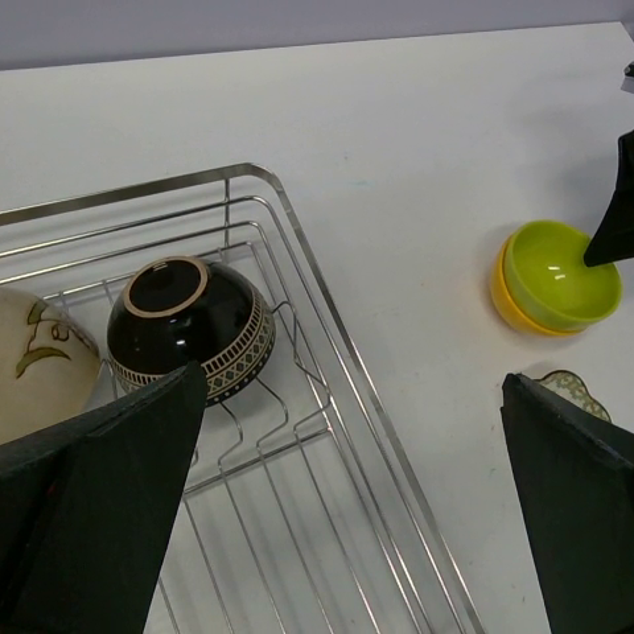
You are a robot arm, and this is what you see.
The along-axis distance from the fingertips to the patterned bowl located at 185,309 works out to 120 mm.
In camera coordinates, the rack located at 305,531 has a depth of 398 mm.
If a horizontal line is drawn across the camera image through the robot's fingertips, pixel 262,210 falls above it.
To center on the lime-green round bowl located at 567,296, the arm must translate right.
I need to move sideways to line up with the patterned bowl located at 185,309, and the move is 109 mm to the left.
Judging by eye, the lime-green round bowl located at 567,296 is 501 mm from the camera.
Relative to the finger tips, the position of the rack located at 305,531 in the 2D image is lower.
